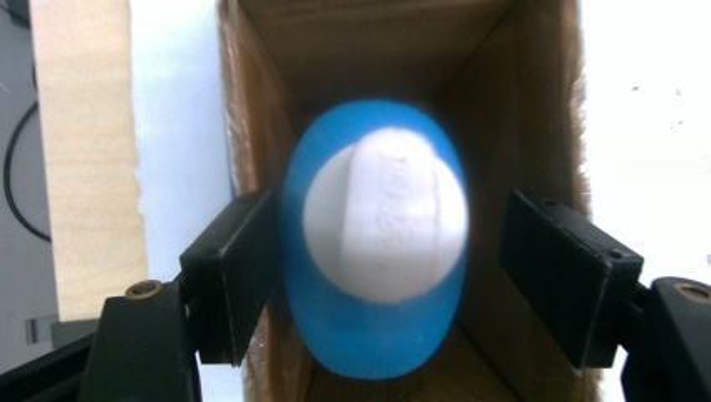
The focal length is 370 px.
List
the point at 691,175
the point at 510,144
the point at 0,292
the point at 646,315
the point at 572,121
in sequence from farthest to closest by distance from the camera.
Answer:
the point at 0,292
the point at 691,175
the point at 510,144
the point at 572,121
the point at 646,315

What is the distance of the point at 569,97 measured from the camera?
0.339 feet

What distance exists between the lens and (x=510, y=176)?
14.2cm

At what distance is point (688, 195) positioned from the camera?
0.872 feet

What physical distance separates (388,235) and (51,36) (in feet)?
1.123

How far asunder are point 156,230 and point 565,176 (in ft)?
0.888

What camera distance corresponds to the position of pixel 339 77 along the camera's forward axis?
0.182m

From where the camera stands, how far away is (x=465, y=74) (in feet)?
0.589

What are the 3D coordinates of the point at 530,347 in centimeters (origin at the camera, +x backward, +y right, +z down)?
(-13.3, 6.4, 5.4)

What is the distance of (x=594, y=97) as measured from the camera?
0.874ft

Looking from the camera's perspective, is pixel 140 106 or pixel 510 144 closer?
pixel 510 144

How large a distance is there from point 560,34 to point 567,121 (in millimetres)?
25

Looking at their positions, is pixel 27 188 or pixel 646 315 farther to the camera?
pixel 27 188

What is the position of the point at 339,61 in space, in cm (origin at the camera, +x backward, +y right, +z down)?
(-16.2, -0.7, -6.2)

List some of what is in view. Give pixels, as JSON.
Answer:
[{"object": "white cap", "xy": [374, 243]}]

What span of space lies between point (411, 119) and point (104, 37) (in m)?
0.298

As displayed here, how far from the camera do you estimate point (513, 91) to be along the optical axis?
0.438 feet

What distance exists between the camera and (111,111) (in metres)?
0.282
